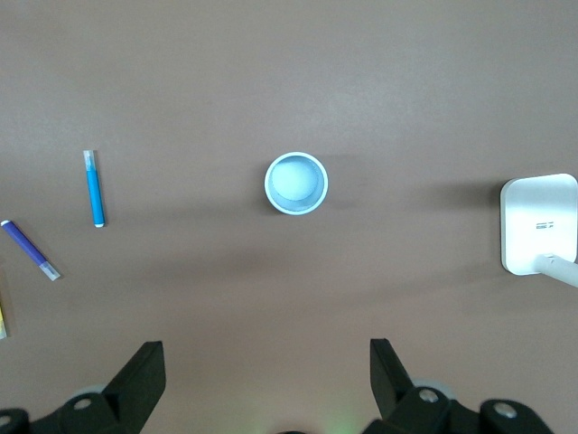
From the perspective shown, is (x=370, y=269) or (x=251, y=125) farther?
(x=370, y=269)

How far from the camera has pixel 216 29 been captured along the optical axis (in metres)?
0.550

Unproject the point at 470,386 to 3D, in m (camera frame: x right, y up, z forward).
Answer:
(0.342, -0.321, 0.662)

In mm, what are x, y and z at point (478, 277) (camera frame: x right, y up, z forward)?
(333, -105, 619)

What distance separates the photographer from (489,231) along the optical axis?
0.603 metres

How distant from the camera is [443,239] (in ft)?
1.992

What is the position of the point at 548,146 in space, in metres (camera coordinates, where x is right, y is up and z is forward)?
(0.426, 0.118, 0.573)

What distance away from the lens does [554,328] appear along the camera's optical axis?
24.99 inches

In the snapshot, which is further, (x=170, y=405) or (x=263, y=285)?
(x=170, y=405)

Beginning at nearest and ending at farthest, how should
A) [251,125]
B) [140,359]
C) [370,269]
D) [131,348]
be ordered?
[140,359] → [251,125] → [370,269] → [131,348]

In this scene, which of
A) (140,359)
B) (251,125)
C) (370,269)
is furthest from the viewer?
(370,269)

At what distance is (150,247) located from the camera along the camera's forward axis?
0.622 m

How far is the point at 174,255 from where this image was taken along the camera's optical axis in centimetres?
62.4

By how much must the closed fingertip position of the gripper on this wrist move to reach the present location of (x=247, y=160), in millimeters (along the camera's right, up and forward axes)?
(-62, 157, 425)

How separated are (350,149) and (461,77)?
20.8cm

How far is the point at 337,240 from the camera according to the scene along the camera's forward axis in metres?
0.612

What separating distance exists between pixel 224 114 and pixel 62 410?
528 mm

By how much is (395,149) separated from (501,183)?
0.191 metres

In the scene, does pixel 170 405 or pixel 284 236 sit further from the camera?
pixel 170 405

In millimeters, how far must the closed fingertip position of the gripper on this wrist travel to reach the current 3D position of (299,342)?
517

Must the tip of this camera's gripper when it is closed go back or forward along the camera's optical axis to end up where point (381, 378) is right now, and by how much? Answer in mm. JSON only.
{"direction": "back", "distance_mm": 33}

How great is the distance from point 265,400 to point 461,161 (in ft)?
1.873

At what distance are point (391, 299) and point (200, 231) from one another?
36.2cm

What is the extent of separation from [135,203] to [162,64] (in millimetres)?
236

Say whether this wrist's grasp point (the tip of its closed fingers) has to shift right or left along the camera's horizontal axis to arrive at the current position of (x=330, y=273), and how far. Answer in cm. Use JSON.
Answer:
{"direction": "right", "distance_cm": 8.2}

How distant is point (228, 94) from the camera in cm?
56.9

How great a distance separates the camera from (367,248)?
614mm
